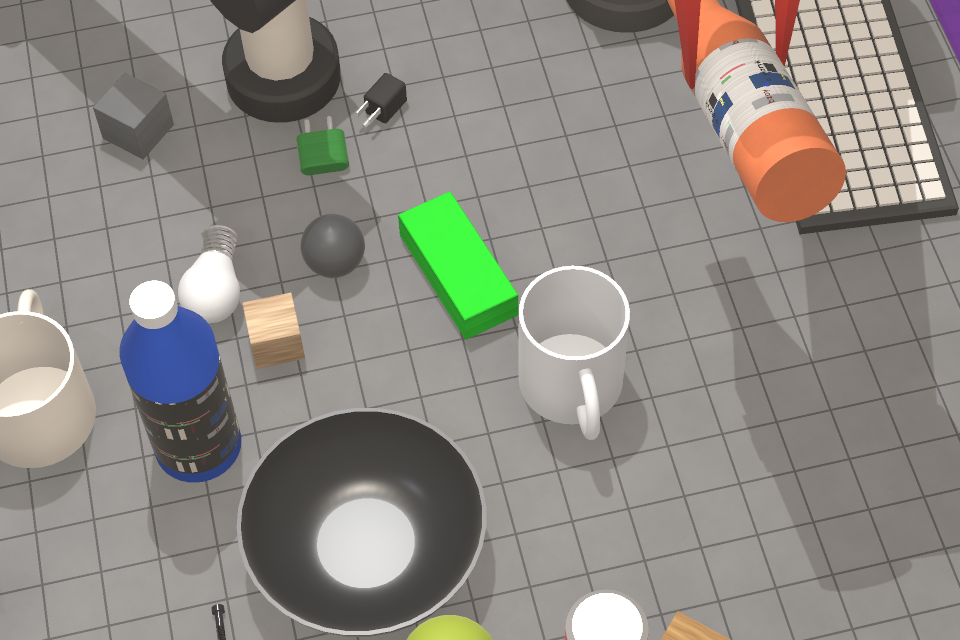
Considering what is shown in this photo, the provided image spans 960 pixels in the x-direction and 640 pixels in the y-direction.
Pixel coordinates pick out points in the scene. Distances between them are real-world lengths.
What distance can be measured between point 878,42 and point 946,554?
1.532 ft

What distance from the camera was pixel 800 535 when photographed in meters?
1.34

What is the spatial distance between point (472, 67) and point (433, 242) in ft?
0.68

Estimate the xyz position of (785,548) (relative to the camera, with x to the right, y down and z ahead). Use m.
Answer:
(0.223, 0.167, 1.337)

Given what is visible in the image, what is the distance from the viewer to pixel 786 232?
4.859 feet

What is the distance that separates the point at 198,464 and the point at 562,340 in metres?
0.30

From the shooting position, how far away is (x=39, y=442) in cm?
135.0

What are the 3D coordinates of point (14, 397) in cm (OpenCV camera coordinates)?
(-35.8, 6.0, 140.8)

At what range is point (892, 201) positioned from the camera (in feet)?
4.84

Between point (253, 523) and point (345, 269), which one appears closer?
point (253, 523)

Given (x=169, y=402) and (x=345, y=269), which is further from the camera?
(x=345, y=269)

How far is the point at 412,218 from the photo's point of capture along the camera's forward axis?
57.32 inches

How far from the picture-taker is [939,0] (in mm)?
2541

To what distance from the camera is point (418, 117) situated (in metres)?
1.55

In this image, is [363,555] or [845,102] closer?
[363,555]

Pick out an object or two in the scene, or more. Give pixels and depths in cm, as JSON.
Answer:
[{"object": "ball", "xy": [332, 245], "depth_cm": 142.5}, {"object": "plug", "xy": [322, 150], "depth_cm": 151.3}]

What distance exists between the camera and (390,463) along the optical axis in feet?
4.47

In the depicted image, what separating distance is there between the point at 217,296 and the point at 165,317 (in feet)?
0.66
